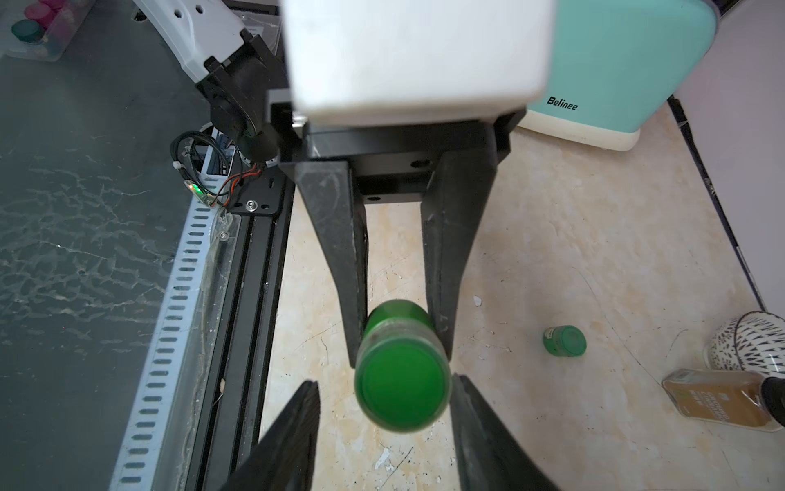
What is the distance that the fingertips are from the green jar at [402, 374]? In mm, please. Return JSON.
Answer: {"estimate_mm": 11}
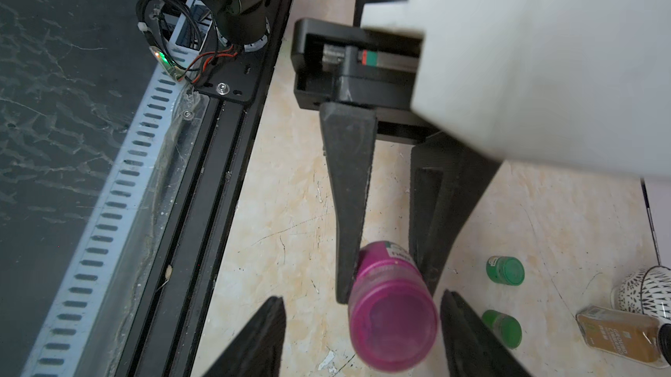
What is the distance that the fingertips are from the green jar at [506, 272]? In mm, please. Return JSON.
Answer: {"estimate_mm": 320}
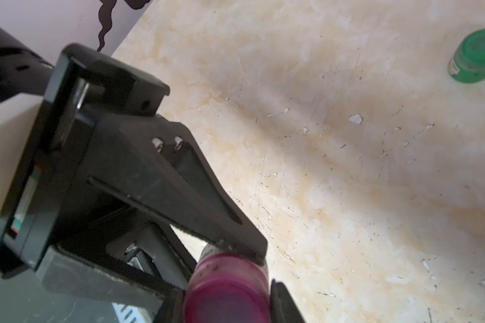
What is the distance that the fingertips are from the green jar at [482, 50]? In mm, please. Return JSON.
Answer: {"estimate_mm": 295}
